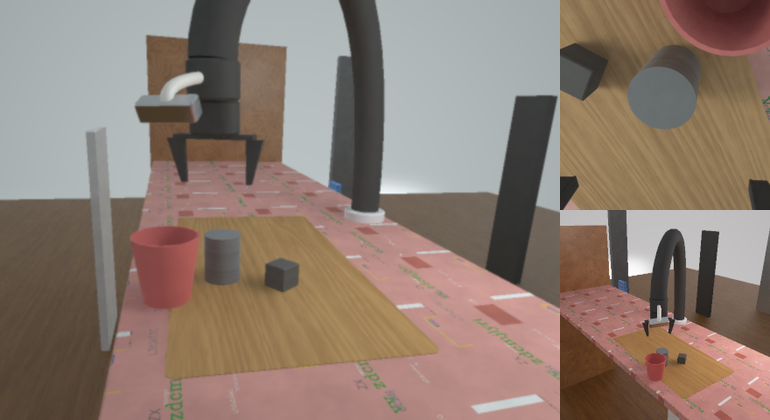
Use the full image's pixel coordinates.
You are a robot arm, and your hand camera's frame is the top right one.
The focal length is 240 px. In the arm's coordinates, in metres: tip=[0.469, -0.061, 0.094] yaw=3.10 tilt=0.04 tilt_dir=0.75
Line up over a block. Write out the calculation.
Block: at (576, 71)
Spot straight below the gripper: (680, 114)
Gap right in the picture ≈ -0.091 m
Gap up in the picture ≈ 0.021 m
Picture right, in the arm's axes = (cos(yaw), sin(yaw)) = (cos(3.10), sin(3.10)) = (-0.999, 0.042)
Picture up, in the arm's axes = (-sin(yaw), cos(yaw)) = (-0.042, -0.999)
Move = gap right × picture right + gap up × picture up = -0.091 × (-0.999, 0.042) + 0.021 × (-0.042, -0.999) = (0.090, -0.025) m
Target = tip + move = (0.469, -0.061) + (0.090, -0.025) = (0.559, -0.086) m
Distance to move = √(0.090² + (-0.025)²) = 0.093 m
Lined up to begin with (within 0.02 m)? 0.093 ≥ 0.02, so no
